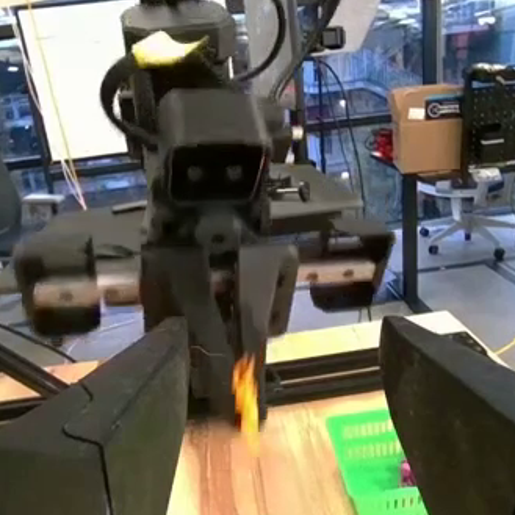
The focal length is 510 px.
The sideways correction needed to align the end effector with the green basket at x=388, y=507 is 4.7 inches right.
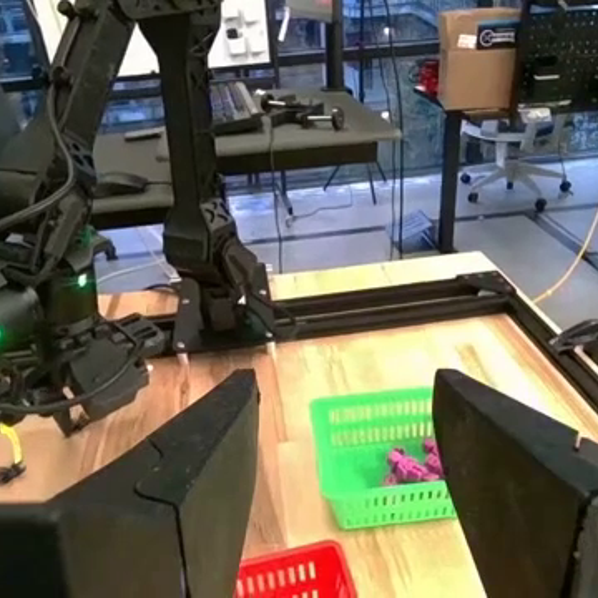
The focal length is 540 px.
The sideways correction needed to align the end effector with the green basket at x=364, y=424 is 1.8 inches right.
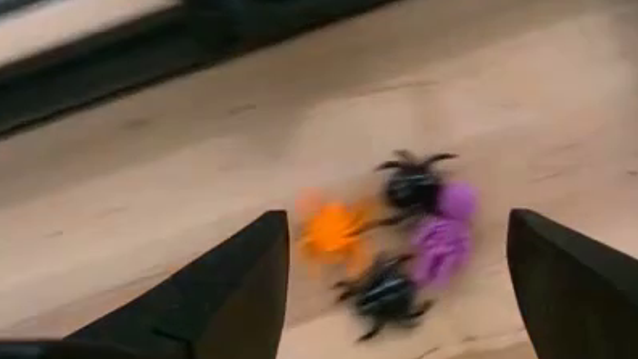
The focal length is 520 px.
The sideways correction needed to align the end effector with the orange spider at x=334, y=222 is 0.7 inches left.
